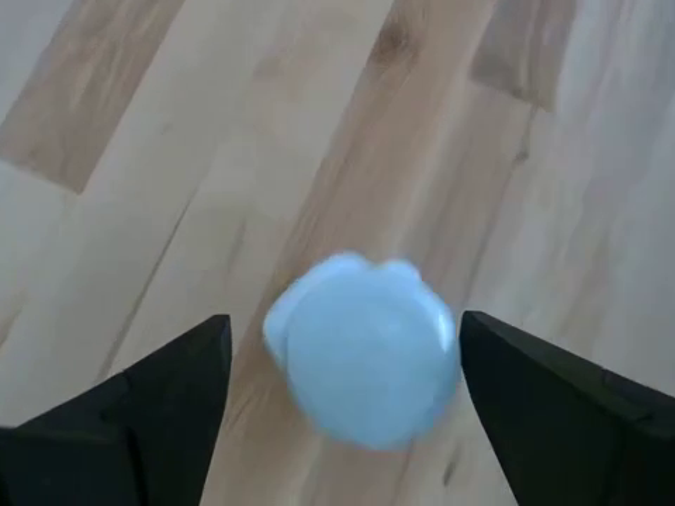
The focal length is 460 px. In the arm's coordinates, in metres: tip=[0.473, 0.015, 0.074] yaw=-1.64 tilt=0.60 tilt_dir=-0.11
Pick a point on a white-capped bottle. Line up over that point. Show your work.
White-capped bottle: pixel (362, 350)
Going straight down, the gripper lands at: (349, 334)
Error right in the picture ≈ 0.001 m
Error up in the picture ≈ -0.004 m
Picture right, in the arm's axes = (cos(yaw), sin(yaw)) = (cos(-1.64), sin(-1.64)) = (-0.069, -0.998)
Picture up, in the arm's axes = (-sin(yaw), cos(yaw)) = (0.998, -0.069)
Move = error right × picture right + error up × picture up = 0.001 × (-0.069, -0.998) + (-0.004) × (0.998, -0.069) = (-0.004, -0.001) m
Goal = tip + move = (0.473, 0.015) + (-0.004, -0.001) = (0.469, 0.014) m
Length of the move = √((-0.004)² + (-0.001)²) = 0.004 m
Lined up already (within 0.02 m)? 0.004 < 0.02, so yes
